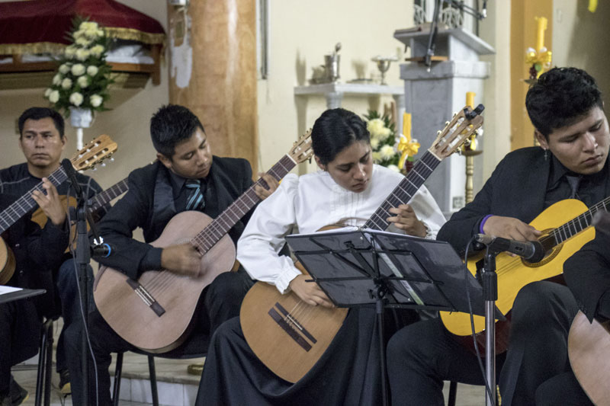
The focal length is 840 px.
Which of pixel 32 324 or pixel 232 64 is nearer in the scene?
pixel 32 324

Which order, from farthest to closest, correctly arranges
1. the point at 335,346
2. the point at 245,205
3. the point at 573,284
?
the point at 245,205
the point at 335,346
the point at 573,284

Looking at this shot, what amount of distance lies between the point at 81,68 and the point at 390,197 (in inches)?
135

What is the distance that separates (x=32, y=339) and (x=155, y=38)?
3196 mm

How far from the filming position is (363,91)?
25.5 ft

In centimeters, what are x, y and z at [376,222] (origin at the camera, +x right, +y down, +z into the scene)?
(27, 7, 317)

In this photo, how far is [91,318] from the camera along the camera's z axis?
3.76m

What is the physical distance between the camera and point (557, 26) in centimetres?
916

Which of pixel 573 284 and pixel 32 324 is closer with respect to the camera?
pixel 573 284

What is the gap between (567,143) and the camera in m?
2.82

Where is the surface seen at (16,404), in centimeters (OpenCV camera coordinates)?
(-146, 102, 425)

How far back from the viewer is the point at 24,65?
6.43 m

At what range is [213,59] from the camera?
5980 millimetres

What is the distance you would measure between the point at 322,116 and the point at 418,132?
2044mm

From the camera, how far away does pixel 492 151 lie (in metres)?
9.02

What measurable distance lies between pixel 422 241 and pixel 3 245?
2412 mm

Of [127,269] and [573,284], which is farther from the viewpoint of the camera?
[127,269]

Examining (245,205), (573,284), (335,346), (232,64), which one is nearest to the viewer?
(573,284)

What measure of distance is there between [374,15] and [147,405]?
5305 mm

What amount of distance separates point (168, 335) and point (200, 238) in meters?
0.45

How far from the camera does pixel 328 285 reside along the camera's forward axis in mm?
2844

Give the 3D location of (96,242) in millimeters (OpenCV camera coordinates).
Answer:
(-820, 156, 3301)

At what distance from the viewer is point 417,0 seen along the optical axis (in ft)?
30.1
